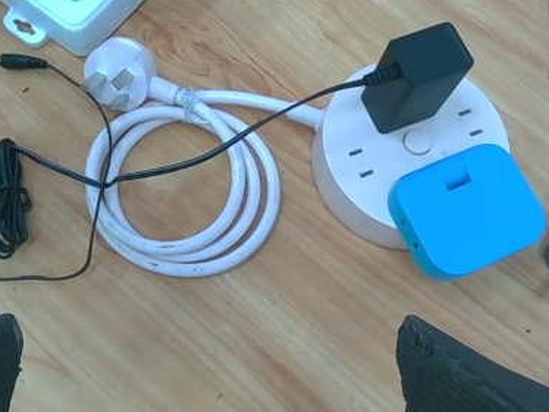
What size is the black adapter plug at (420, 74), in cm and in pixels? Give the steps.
Actual span ≈ 5.5 cm
Endpoints: (365, 104), (467, 49)
Span in the image = sqrt((467 - 365)^2 + (104 - 49)^2) = 116 px
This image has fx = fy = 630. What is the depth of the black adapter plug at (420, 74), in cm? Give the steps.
Distance = focal length * actual span / span in the image = 630 * 5.5 / 116 = 29.9 cm
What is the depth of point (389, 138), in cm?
32.8
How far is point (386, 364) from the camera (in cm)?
32.4
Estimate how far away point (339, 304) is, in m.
0.331
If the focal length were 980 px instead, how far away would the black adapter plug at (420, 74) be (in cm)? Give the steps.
Distance = focal length * actual span / span in the image = 980 * 5.5 / 116 = 46.5 cm
